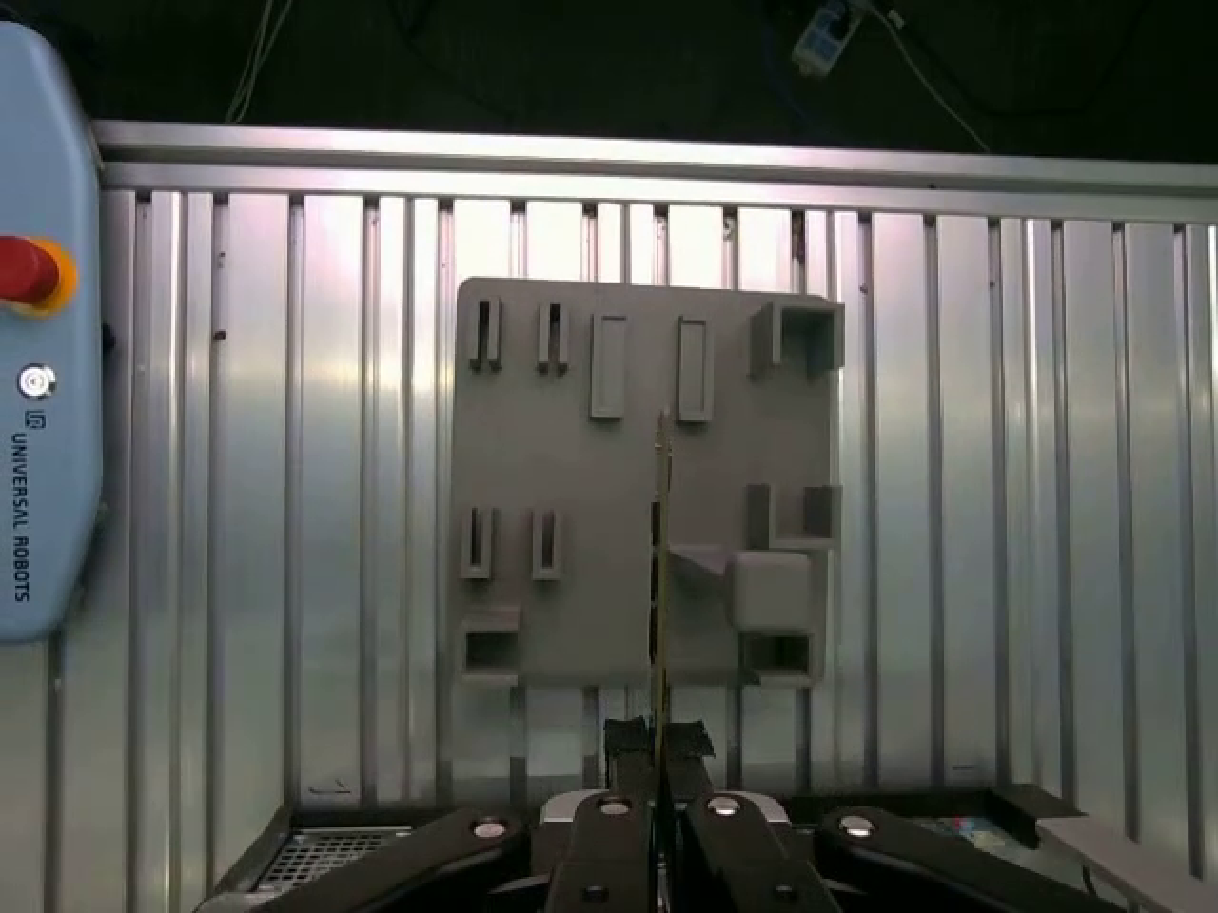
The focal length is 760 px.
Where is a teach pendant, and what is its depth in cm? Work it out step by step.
Location: (39, 324)
Opposite edges: (51, 50), (51, 632)
Size in pixels = 632 − 50 = 582 px
True size ≈ 28.0 cm
Depth = focal length × true size ÷ size in pixels = 760 × 28.0 ÷ 582 = 36.6 cm
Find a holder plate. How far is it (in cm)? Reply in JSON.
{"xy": [573, 478], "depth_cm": 40.5}
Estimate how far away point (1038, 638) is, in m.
0.432
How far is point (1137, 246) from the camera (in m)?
0.447
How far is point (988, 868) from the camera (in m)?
0.096
